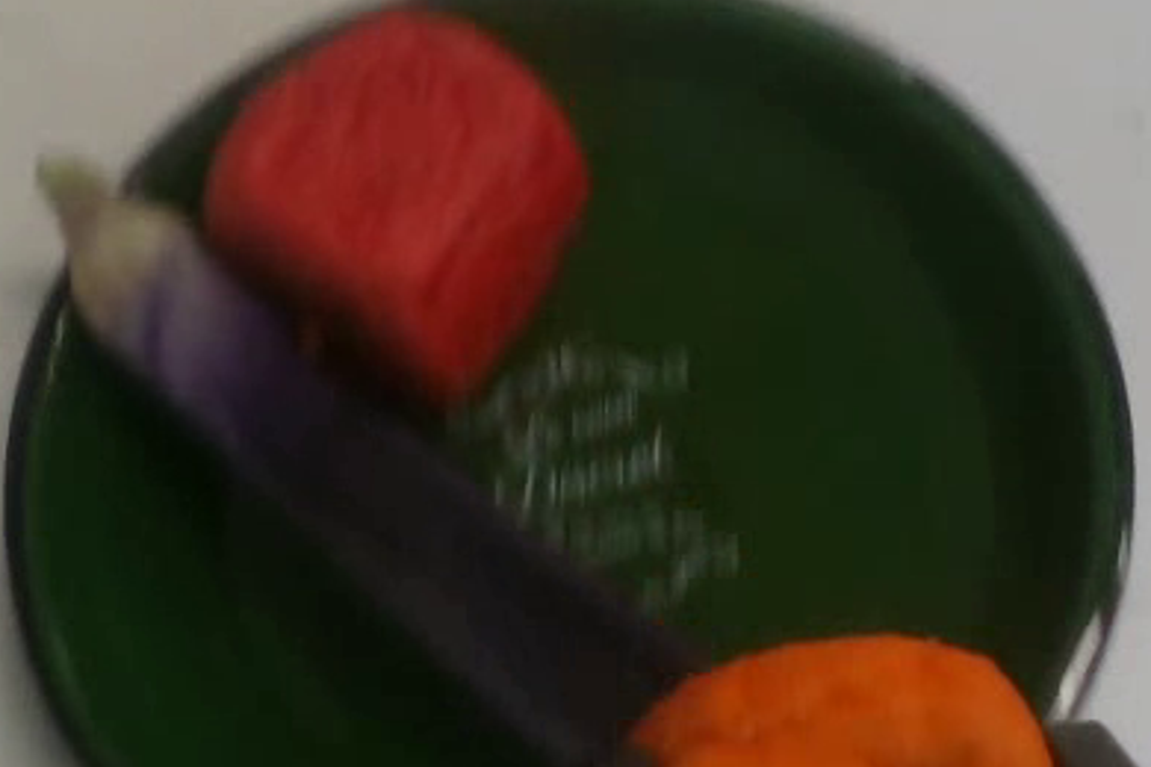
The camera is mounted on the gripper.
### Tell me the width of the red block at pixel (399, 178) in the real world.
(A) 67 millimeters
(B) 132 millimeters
A

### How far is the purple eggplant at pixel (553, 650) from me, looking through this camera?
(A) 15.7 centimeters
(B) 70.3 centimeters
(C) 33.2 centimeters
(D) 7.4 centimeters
C

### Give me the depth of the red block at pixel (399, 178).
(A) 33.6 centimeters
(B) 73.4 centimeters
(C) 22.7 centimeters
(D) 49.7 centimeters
A

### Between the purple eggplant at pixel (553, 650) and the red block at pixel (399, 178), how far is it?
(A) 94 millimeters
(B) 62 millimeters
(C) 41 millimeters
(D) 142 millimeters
A

